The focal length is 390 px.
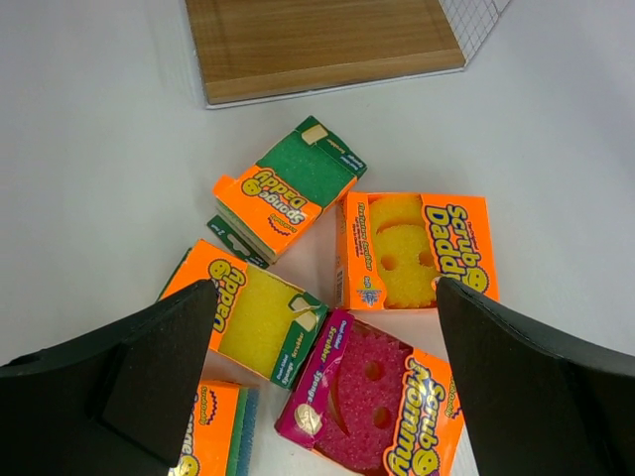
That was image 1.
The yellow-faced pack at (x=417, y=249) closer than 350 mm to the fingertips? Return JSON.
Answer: {"answer": true}
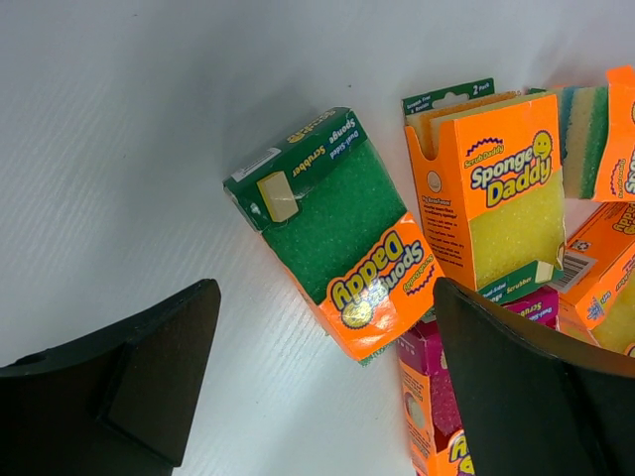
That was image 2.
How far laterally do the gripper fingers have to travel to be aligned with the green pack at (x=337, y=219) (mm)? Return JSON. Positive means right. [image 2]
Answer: {"right_mm": 6}
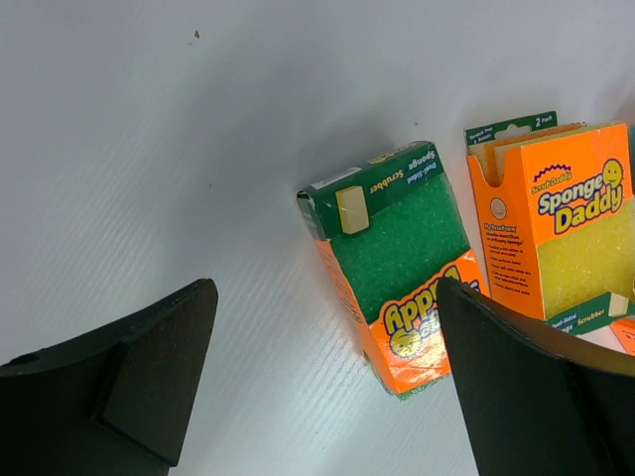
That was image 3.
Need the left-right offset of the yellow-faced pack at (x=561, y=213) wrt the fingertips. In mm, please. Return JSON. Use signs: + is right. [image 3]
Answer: {"right_mm": 130}
